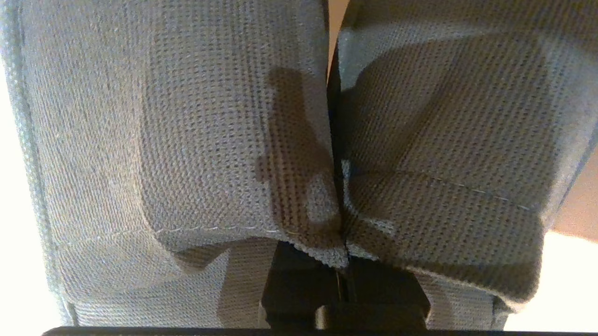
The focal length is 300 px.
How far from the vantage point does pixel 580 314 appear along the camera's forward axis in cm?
28.4

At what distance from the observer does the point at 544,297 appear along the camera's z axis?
0.29 m

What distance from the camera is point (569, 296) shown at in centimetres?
28.3

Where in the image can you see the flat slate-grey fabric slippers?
(186, 140)
